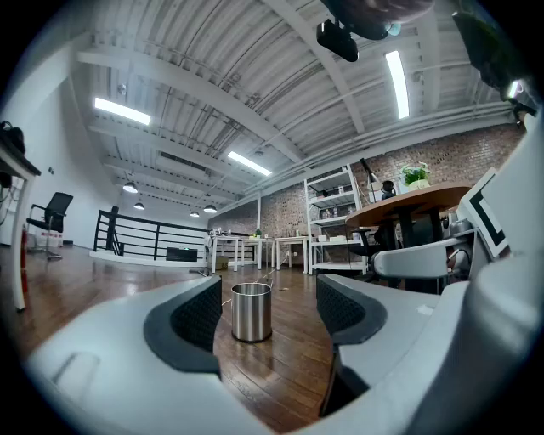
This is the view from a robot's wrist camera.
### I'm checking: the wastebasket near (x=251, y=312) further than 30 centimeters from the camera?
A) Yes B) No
A

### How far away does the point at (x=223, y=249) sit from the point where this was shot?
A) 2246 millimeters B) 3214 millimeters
B

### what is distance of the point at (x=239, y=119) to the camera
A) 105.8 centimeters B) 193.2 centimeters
B

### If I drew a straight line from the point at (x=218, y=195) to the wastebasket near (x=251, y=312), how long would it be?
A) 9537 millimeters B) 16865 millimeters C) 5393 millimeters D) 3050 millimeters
C

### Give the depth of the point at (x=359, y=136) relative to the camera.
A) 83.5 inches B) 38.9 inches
A

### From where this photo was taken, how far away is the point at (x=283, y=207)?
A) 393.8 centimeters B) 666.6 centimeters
A

